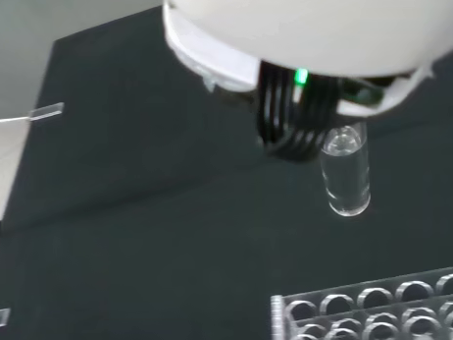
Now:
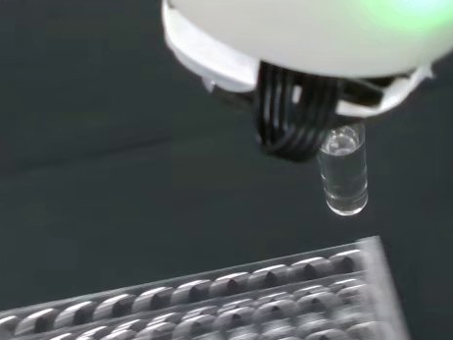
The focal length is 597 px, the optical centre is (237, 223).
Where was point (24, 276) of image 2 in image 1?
[288, 262]
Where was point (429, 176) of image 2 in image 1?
out of view
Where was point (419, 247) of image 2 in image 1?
out of view
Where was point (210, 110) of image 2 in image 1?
out of view
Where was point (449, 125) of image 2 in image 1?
out of view
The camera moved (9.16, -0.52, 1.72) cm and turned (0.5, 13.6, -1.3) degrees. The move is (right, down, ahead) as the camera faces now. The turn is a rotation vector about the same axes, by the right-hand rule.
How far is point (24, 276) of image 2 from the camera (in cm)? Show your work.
Match in image 1: (288, 262)
Lens distortion: small
Corrected for the turn = (288, 262) rotated by (-0.5, -13.6, 1.3) degrees = (144, 267)
Disparity in x = 144 - 24 = 120 px
Pixels from centre = 144 - 237 = -93 px
Depth = (focal length * move right - pixels from centre * move ahead) / disparity = (597 * 9.16 - (-93) * 1.72) / 120 = (5468.52 - (-159.96)) / 120 = 5628.48 / 120 = 46.9 cm
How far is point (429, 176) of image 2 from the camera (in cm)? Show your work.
Match in image 1: out of view, so can't triangulate
Depth: about 48.7 cm
